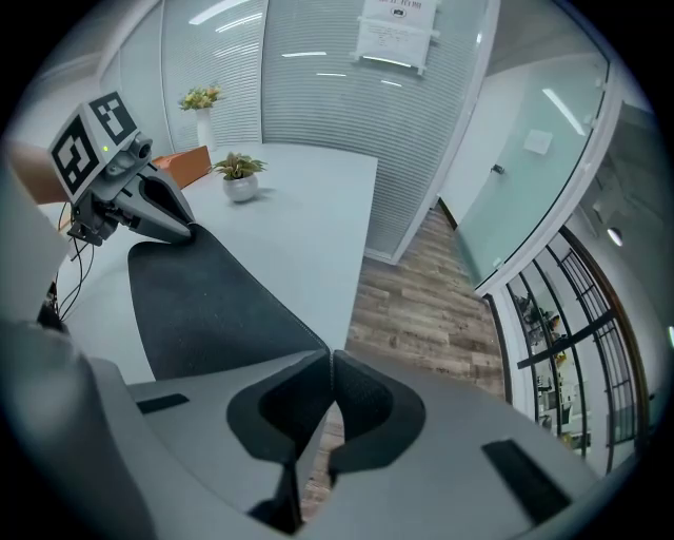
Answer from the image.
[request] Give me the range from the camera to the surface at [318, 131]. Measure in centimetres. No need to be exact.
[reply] around 71cm
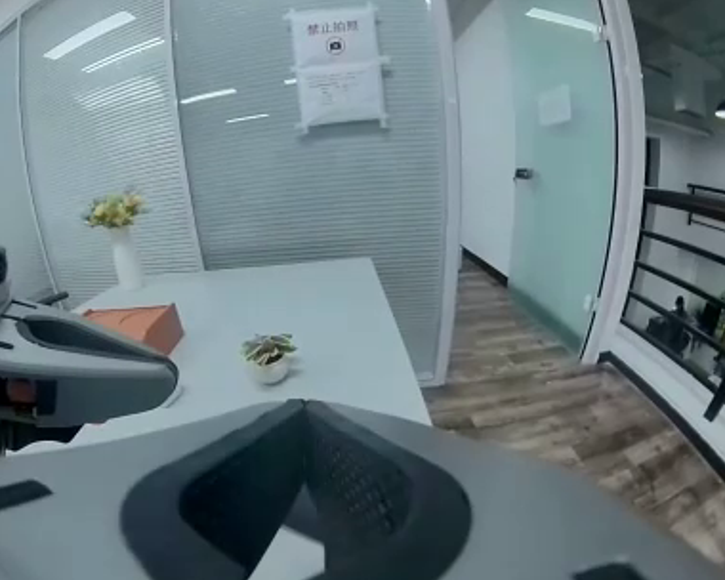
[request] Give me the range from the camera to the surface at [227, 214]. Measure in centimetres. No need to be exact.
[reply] around 107cm
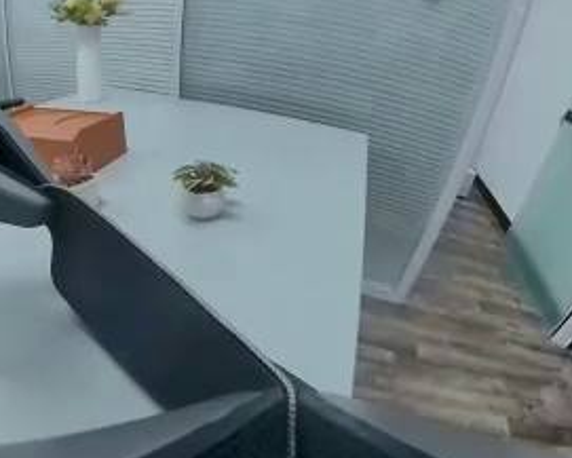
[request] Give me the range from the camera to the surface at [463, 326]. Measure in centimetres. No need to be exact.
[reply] around 132cm
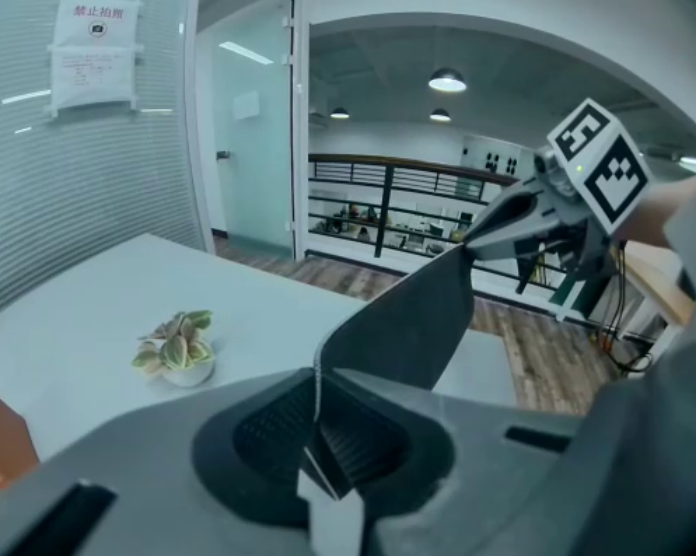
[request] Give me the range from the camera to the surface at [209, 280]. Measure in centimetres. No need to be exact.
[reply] around 35cm
